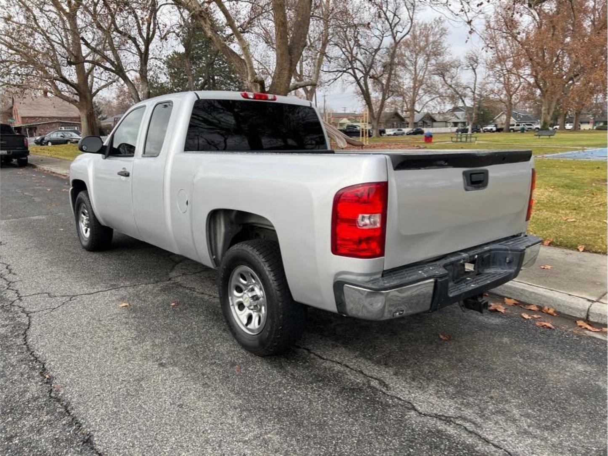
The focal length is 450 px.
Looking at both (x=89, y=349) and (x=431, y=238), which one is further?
(x=89, y=349)

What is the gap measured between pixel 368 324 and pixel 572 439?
175 centimetres

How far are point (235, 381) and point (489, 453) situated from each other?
156cm

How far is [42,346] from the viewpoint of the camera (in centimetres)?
347

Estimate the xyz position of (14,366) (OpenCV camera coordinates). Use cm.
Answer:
(-203, 98, 317)

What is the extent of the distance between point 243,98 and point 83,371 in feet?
8.83

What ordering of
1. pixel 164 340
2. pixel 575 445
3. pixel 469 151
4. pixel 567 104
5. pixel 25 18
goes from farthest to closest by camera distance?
pixel 567 104
pixel 25 18
pixel 164 340
pixel 469 151
pixel 575 445

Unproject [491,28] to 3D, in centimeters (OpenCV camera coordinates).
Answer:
(582, -619, 1400)

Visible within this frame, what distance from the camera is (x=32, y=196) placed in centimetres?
1120

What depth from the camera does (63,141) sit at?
4516 cm

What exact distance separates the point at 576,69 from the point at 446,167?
55.3 m

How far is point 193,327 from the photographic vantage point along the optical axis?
379 cm

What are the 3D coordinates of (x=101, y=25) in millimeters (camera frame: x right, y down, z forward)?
(-7089, -7059, 15735)

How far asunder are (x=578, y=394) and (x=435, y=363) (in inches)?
34.9

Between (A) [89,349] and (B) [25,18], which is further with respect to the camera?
(B) [25,18]

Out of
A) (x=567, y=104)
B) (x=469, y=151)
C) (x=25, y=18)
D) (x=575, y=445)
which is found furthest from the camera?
(x=567, y=104)

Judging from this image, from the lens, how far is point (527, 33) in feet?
140

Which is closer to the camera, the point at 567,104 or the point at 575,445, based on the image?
the point at 575,445

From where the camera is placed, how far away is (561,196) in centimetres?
848

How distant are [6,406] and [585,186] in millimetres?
10312

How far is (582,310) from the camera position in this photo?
3965 mm

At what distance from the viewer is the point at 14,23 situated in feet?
64.2

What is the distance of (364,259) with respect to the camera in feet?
8.27
